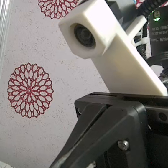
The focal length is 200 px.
Would you say the point at (96,158) sits under 9 cm away from the camera? True or false?
False.
Is the point at (4,68) more remote from the camera than the point at (149,161)? True or false?
True.
I want to know how far the point at (119,75) is from the point at (33,112). In cm, please. Digits only.
66.3
I want to know how far the point at (119,75) is from the camera. In cm, please. Digits only.
16.6
How far off is the point at (68,68) from whoever took this picture (cm)? Digits only.
74.1
Work out how far the point at (33,112) is from the camera's viewpoint. In cm, please. Digits only.
77.5
